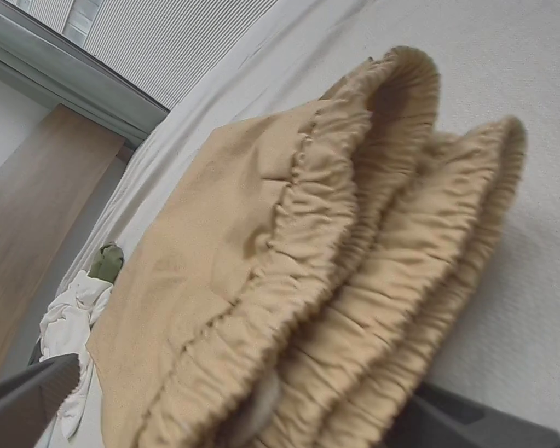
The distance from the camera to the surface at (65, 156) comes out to 38.5in.
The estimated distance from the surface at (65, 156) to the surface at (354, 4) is 48.6in.
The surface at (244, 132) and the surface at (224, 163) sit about 1.2in from each other.
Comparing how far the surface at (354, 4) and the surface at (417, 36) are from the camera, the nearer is the surface at (417, 36).
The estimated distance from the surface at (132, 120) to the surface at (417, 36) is 50.0in.
